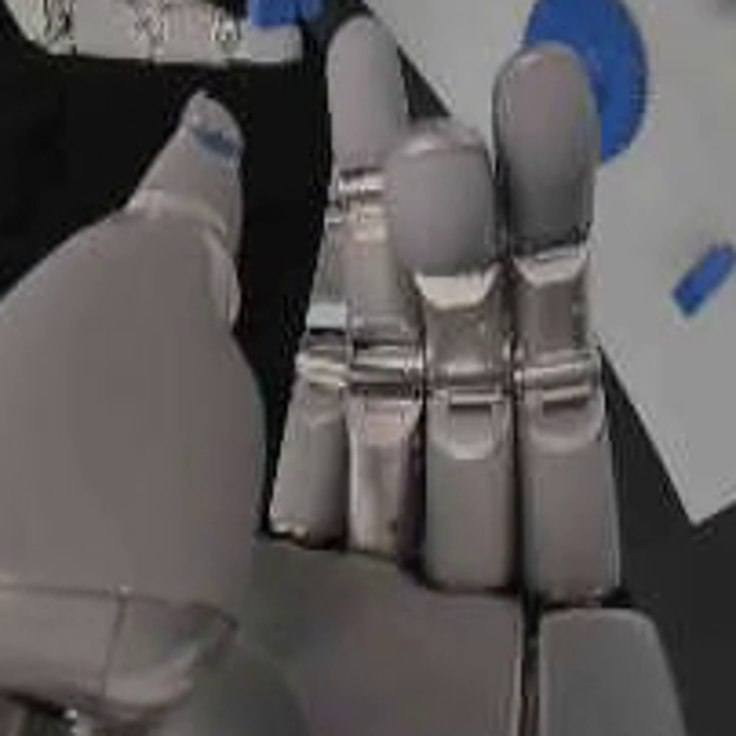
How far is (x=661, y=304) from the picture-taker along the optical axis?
0.596 ft

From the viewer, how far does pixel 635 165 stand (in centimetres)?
17.9

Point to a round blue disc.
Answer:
[592,60]

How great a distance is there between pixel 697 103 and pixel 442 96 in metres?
0.17

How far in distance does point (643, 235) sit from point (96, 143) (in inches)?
36.40

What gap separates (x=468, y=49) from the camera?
249 mm

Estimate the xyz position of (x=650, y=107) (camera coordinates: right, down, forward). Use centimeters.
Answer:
(11.1, -7.3, 16.6)

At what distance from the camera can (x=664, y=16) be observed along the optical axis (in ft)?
0.48

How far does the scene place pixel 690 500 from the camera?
18.4cm

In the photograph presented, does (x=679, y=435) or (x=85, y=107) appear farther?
(x=85, y=107)

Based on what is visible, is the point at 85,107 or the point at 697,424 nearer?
the point at 697,424

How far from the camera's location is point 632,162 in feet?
0.59

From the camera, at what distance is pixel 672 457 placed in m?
0.19

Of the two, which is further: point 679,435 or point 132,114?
point 132,114

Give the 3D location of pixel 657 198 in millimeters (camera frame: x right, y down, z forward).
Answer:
(114, -47, 174)

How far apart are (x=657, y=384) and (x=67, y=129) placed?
1.01 meters

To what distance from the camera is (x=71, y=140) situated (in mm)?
798

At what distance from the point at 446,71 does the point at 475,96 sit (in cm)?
2.8
